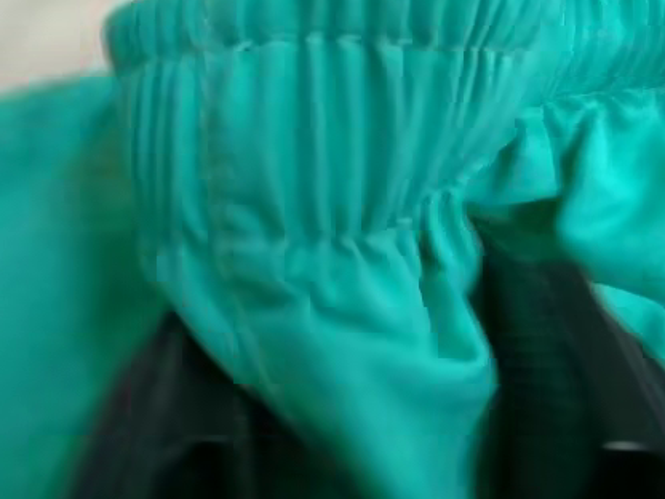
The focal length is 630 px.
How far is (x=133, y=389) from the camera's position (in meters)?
0.061

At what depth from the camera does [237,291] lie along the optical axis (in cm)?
6.3

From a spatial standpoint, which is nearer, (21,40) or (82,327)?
(82,327)

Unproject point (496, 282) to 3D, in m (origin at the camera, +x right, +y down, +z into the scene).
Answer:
(0.020, 0.004, 0.076)

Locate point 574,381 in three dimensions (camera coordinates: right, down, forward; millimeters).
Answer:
(24, 13, 64)

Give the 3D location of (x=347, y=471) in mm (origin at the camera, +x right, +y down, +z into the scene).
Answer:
(1, 21, 63)

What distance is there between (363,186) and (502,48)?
0.075 ft

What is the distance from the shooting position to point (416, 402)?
0.064 m

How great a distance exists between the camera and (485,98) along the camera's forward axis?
0.070m

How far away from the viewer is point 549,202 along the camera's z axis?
0.317 feet

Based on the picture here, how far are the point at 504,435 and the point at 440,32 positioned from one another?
0.045 meters

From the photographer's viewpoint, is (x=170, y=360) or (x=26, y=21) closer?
(x=170, y=360)

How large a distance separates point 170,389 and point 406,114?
0.036m

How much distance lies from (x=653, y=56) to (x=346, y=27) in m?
0.070

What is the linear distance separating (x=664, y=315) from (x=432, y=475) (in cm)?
4.7

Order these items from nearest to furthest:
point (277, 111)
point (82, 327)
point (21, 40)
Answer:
1. point (277, 111)
2. point (82, 327)
3. point (21, 40)

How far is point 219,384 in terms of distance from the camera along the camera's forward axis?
2.46 inches

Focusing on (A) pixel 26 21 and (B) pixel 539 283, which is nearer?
(B) pixel 539 283

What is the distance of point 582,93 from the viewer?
4.13 inches

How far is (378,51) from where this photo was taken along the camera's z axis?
0.205 feet

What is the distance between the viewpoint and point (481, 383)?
69 mm

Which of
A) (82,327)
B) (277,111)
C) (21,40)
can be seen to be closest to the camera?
(277,111)

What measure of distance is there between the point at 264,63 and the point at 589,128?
0.207ft
